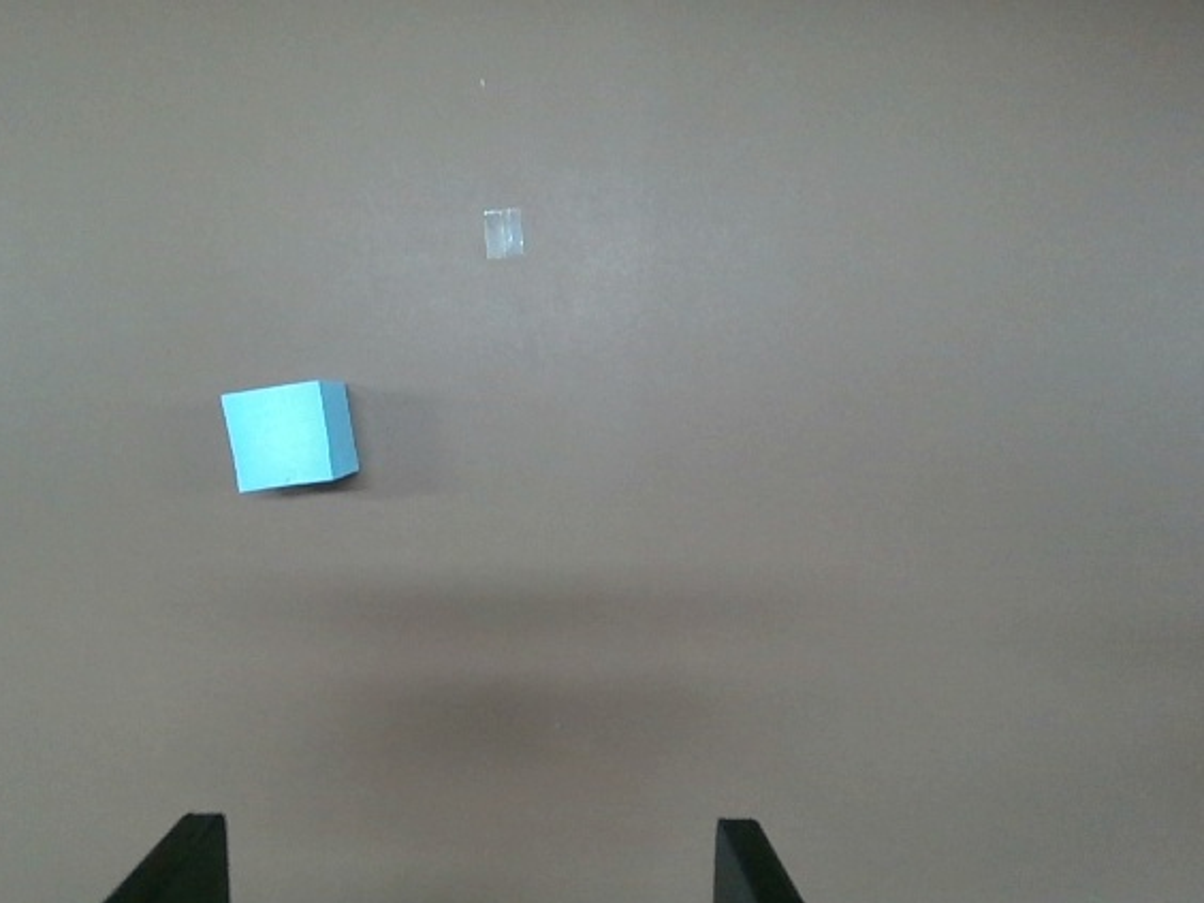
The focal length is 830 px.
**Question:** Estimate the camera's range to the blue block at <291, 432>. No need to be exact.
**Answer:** ~50 centimetres.

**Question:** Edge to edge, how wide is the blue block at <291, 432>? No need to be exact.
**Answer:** ~7 centimetres.

